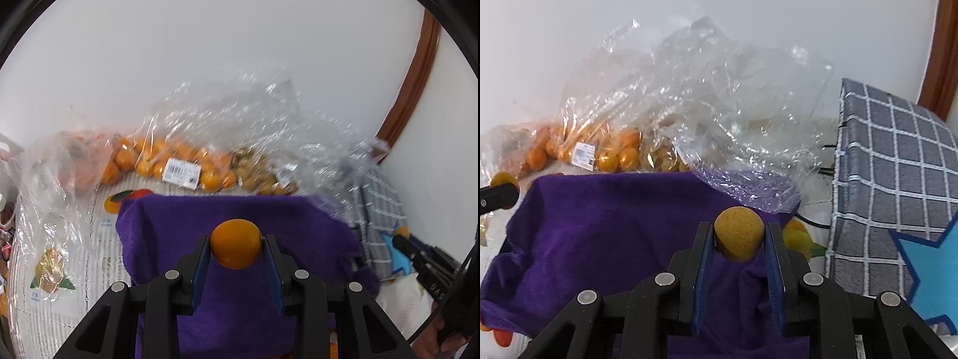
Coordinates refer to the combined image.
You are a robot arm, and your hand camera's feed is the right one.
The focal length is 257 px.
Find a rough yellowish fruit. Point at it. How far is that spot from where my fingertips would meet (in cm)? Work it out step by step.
Where the fingertips would meet: at (741, 235), depth ≈ 12.9 cm
Rough yellowish fruit: at (739, 233), depth ≈ 11.4 cm
Ahead = object depth − fingertip depth = 11.4 − 12.9 = -1.5 cm
Right of the fingertips ≈ -0.1 cm
Down from the fingertips ≈ -0.5 cm
Distance = √(ahead² + right² + down²) = √((-1.5)² + (-0.1)² + (-0.5)²) = 1.6 cm
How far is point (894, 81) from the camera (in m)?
0.42
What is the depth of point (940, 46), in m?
0.34
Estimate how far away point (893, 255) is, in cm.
21.7
